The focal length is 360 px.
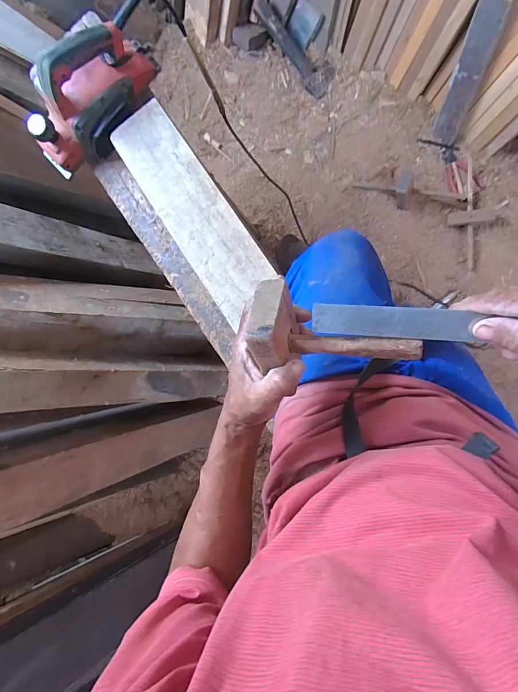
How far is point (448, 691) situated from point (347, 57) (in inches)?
59.56

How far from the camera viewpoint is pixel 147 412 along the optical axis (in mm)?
901

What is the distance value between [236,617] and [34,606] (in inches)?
24.02

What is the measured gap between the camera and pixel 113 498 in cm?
88.9

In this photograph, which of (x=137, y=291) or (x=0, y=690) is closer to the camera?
(x=0, y=690)

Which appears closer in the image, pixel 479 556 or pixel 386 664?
pixel 386 664

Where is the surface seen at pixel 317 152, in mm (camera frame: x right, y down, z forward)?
(200, -662, 1244)

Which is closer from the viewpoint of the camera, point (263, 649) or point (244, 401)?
point (263, 649)

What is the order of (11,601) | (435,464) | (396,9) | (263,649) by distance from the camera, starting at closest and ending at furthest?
(263,649) < (435,464) < (11,601) < (396,9)

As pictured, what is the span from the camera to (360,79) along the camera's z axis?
120.0cm

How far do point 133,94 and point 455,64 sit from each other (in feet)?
2.968

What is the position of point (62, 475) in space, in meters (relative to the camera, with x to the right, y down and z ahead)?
(-0.361, 0.238, 0.664)

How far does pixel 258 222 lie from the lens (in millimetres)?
1257

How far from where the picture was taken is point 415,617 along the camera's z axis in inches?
9.16

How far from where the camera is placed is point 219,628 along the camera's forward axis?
0.234 metres

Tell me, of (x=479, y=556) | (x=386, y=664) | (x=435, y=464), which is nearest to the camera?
(x=386, y=664)

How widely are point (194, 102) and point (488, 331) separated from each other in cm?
133.4

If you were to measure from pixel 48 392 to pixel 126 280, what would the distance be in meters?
0.447

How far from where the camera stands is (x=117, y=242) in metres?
1.065

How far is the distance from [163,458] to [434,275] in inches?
39.80

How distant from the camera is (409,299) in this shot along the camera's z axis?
1220 mm

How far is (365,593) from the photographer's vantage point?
244mm

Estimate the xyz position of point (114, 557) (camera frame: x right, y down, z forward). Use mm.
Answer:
(-317, 463, 795)
